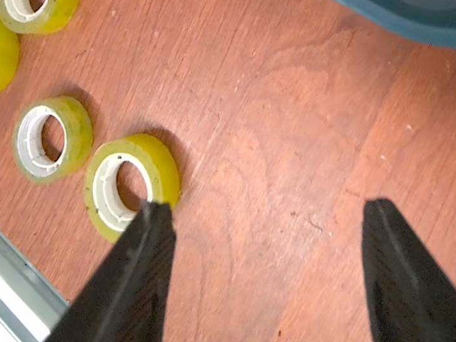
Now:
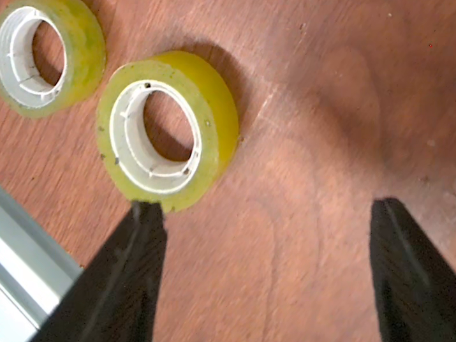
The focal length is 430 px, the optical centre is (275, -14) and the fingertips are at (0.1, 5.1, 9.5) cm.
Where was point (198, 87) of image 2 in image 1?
[151, 157]
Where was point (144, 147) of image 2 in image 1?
[116, 201]
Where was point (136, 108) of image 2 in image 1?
[111, 173]
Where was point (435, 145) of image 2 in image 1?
[298, 190]
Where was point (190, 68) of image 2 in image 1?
[147, 145]
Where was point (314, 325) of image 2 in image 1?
[228, 326]
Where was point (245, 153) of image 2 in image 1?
[183, 203]
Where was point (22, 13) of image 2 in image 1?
[37, 110]
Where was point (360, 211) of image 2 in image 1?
[255, 239]
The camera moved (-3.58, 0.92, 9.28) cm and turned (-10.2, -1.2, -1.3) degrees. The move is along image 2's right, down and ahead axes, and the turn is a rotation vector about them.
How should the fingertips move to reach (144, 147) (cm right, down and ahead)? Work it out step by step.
Same point in image 1: (116, 201)
Lens distortion: small, but non-square pixels can throw off triangulation
Depth by eye ≈ 15.6 cm
Right of the camera ≈ -4.8 cm
Down from the camera ≈ 5.5 cm
From the fingertips = (right, down, depth) − fingertips = (-4.8, 5.5, 15.6) − (0.1, 5.1, 9.5) = (-4.9, 0.4, 6.1) cm
Between the fingers? no
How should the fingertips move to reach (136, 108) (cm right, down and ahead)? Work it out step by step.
Same point in image 1: (111, 173)
Lens distortion: small, but non-square pixels can throw off triangulation
Depth by eye ≈ 15.5 cm
Right of the camera ≈ -5.0 cm
Down from the camera ≈ 4.1 cm
From the fingertips = (right, down, depth) − fingertips = (-5.0, 4.1, 15.5) − (0.1, 5.1, 9.5) = (-5.1, -1.0, 6.0) cm
Between the fingers? no
